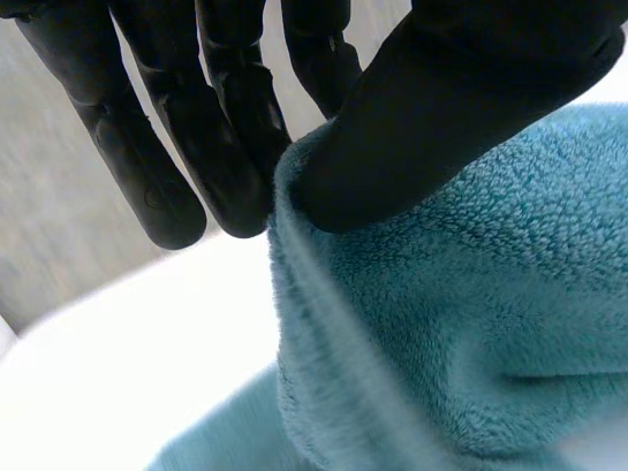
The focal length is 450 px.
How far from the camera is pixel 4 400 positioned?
475 millimetres

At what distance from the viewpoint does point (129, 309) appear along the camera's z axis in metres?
0.564

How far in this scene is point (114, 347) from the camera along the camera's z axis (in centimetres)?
49.0

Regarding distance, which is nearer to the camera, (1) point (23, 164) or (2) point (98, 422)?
(2) point (98, 422)

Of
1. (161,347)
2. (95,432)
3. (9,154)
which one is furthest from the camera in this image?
(9,154)

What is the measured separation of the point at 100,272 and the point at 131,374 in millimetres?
279

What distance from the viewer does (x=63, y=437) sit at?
1.252 feet

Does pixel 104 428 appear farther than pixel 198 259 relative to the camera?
No

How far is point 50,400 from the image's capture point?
443 mm

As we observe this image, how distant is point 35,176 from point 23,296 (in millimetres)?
179

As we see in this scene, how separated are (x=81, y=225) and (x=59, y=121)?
0.473ft

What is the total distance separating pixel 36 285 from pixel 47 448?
33.2 cm

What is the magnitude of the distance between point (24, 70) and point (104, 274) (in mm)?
292

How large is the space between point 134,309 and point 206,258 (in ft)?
0.374

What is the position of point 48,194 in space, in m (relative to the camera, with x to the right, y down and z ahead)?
(-0.365, -0.057, 0.606)

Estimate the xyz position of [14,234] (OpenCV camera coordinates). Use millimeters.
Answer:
(-416, -2, 608)

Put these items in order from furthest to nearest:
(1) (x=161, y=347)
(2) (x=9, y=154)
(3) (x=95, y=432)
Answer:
(2) (x=9, y=154)
(1) (x=161, y=347)
(3) (x=95, y=432)

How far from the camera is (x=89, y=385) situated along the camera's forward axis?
440mm

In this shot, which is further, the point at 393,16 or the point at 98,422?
the point at 393,16

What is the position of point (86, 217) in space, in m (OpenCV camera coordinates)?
(-0.323, -0.026, 0.629)

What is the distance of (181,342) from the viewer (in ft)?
1.477

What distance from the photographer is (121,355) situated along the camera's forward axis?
0.470 meters

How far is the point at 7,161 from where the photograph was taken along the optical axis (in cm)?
58.0
